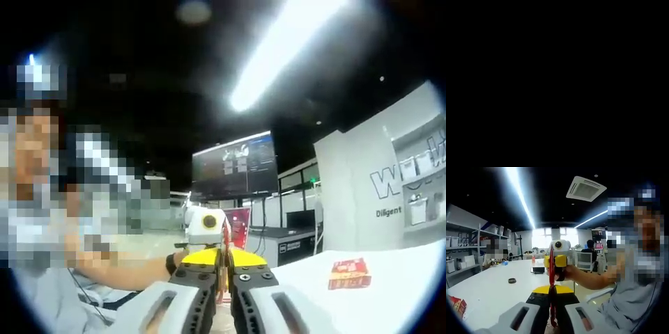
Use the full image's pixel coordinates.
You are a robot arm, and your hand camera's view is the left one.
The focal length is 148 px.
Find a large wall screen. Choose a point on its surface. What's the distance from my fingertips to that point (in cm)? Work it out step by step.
Where the fingertips would meet: pixel (235, 239), depth ≈ 12.8 cm
Large wall screen: pixel (233, 165), depth ≈ 84.6 cm
Forward = object depth - fingertip depth = 84.6 - 12.8 = 71.8 cm
Right of the fingertips ≈ 4.6 cm
Down from the fingertips ≈ -13.5 cm
Distance = √(forward² + right² + down²) = √(71.8² + 4.6² + (-13.5)²) = 73.2 cm
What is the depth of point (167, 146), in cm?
320.6
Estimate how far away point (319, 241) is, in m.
2.000
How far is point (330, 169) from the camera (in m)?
2.286
